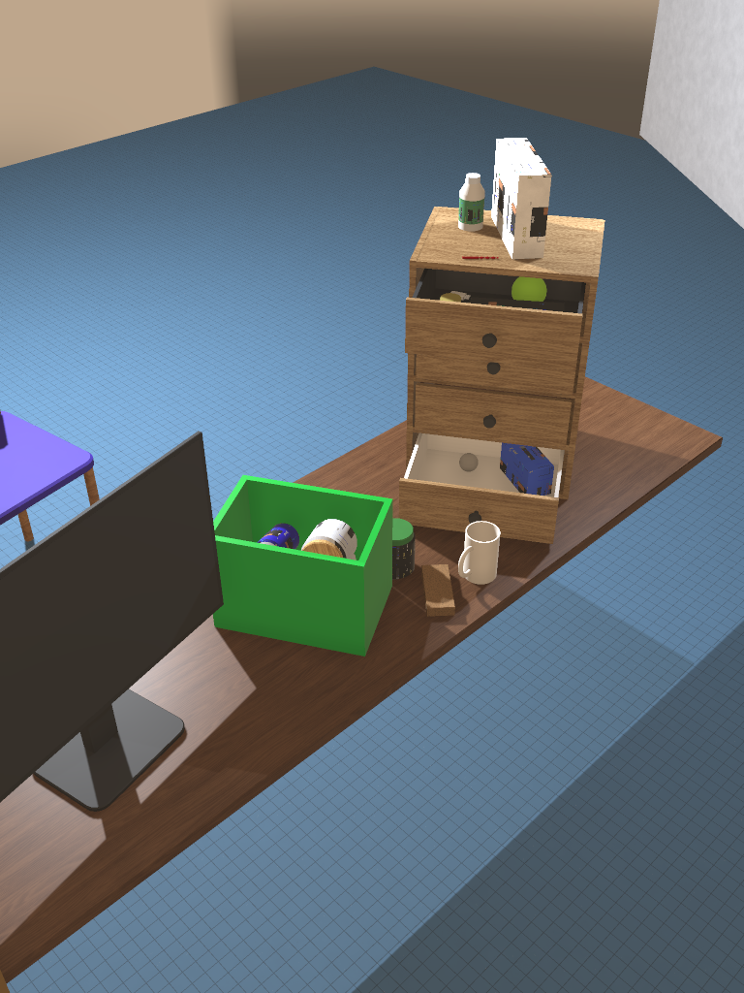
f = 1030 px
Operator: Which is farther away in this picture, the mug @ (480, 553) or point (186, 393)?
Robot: point (186, 393)
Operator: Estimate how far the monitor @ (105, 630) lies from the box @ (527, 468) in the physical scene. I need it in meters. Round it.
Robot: 1.0 meters
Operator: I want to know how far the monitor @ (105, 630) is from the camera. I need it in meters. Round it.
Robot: 1.6 meters
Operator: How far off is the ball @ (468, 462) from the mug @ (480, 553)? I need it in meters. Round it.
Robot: 0.4 meters
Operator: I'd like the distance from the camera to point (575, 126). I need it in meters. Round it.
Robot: 6.4 meters
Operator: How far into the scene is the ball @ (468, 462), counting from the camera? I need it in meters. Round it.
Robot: 2.3 meters
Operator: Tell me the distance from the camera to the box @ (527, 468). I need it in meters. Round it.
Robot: 2.2 meters
